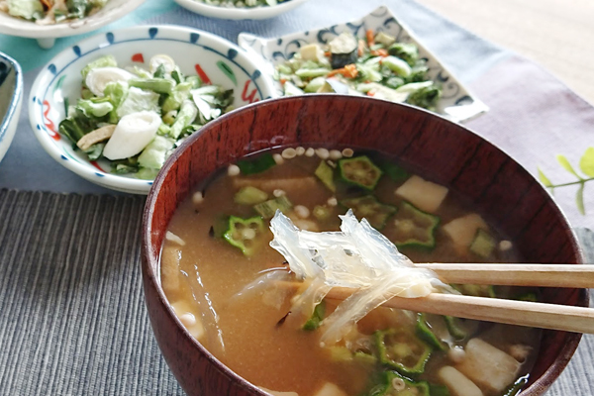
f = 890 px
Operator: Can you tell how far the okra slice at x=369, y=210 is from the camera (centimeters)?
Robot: ~27.9 centimeters
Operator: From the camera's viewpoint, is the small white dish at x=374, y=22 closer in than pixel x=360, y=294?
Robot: no
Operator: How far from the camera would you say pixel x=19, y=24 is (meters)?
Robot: ~0.347 meters
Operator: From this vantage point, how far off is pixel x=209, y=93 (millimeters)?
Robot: ~348 millimeters
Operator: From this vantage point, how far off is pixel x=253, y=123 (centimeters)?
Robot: ~27.1 centimeters
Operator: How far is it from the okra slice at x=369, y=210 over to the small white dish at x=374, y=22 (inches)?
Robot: ~5.5 inches
